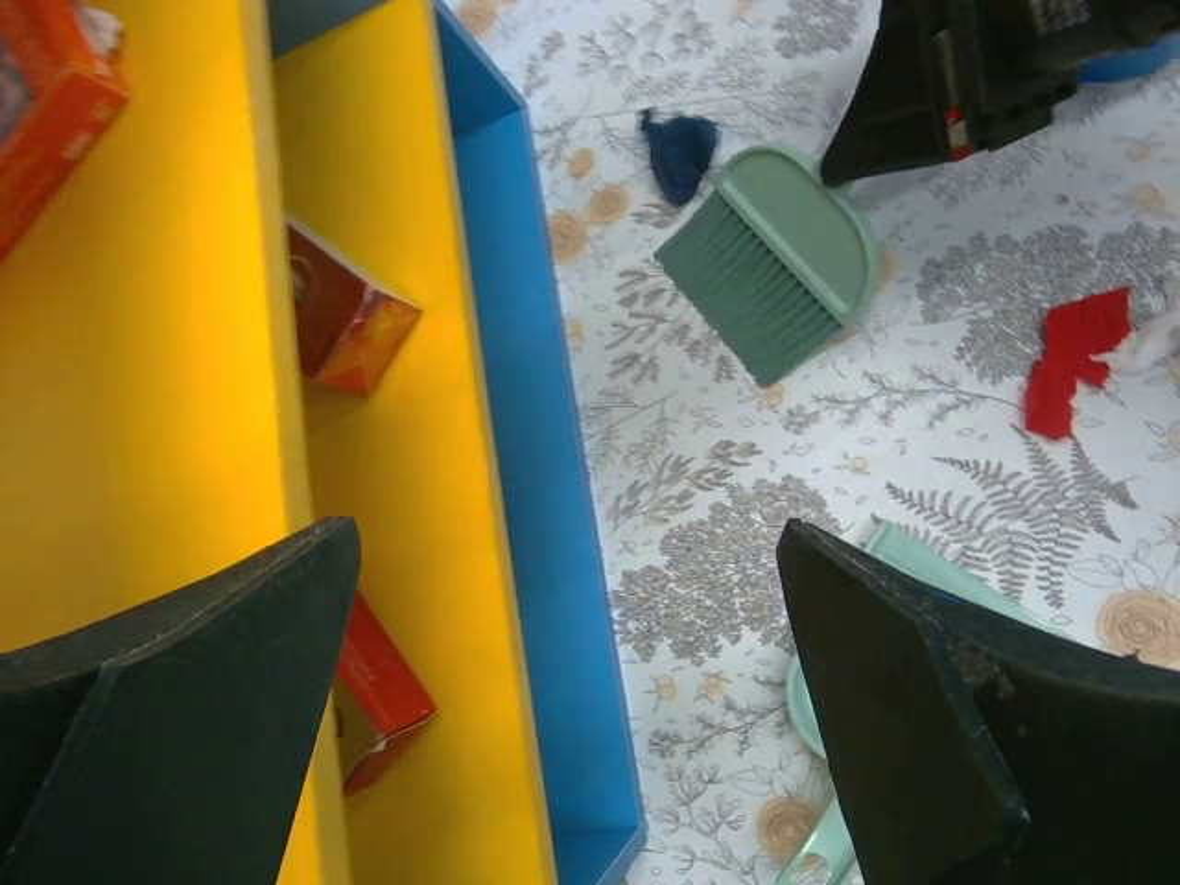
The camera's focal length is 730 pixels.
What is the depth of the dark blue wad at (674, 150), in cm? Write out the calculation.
True size ≈ 5.6 cm
Edge pixels: (666, 200), (681, 114)
Apparent size = √((681 - 666)² + (200 - 114)²) = 87 px
Distance from the camera = focal length · true size / apparent size = 730 · 5.6 / 87 = 47.0 cm
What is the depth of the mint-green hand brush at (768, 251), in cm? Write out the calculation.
True size ≈ 11.8 cm
Edge pixels: (711, 184), (838, 334)
Apparent size = √((838 - 711)² + (334 - 184)²) = 197 px
Distance from the camera = focal length · true size / apparent size = 730 · 11.8 / 197 = 43.7 cm
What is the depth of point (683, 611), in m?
0.451
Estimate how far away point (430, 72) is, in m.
0.388
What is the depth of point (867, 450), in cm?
42.0
